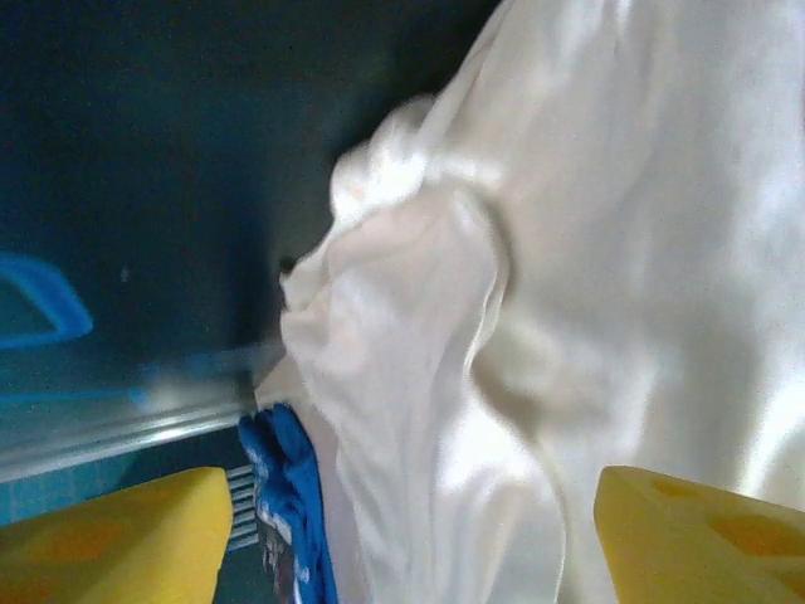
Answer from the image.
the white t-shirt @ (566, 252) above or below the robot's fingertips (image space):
Above
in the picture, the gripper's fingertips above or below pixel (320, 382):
Below
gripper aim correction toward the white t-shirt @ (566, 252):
Right 4.3 cm, up 2.6 cm
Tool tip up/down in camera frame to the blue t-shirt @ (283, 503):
Down
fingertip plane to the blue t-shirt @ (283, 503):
25.7 cm
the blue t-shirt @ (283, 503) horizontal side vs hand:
Left
